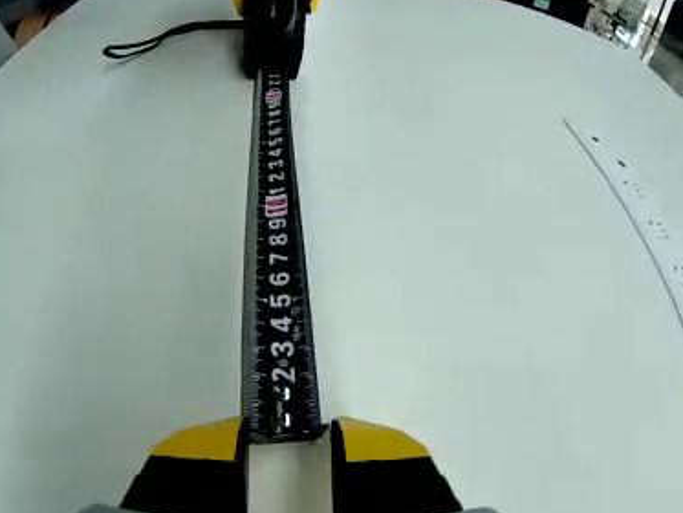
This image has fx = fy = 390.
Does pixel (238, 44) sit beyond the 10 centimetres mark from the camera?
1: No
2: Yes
2: Yes
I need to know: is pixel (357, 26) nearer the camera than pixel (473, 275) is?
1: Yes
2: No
2: No
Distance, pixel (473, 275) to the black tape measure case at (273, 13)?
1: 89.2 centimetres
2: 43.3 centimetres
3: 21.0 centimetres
3: 21.0 centimetres
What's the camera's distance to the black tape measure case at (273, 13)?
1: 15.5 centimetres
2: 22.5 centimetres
2: 22.5 centimetres
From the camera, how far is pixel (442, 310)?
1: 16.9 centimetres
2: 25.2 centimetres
1: 16.9 centimetres
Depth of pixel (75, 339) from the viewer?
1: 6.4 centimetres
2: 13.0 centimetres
2: 13.0 centimetres
